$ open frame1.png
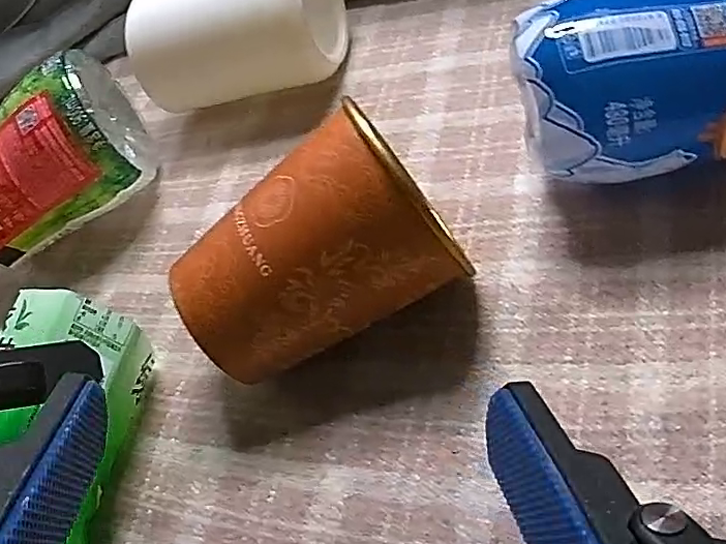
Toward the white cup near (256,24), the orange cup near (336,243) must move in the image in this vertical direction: up.
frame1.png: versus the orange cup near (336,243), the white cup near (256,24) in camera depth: farther
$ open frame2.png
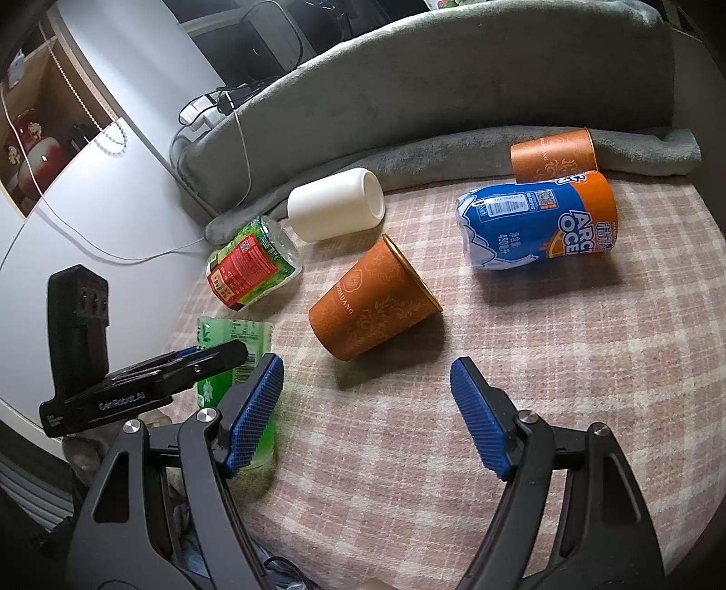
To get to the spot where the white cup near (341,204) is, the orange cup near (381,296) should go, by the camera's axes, 36 millimeters to the left, 93 millimeters up and 102 millimeters forward.
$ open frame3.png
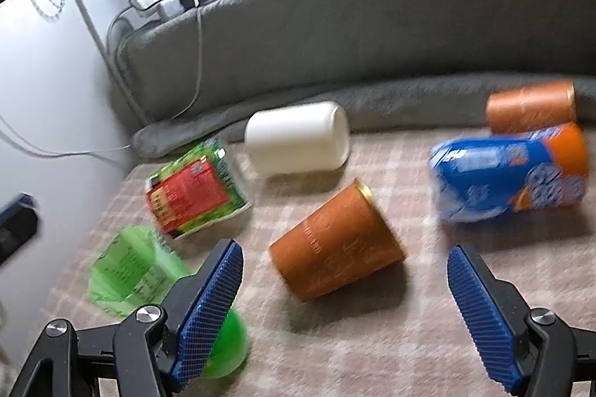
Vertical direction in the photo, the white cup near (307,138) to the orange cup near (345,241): down.
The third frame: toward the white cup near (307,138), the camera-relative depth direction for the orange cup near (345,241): farther
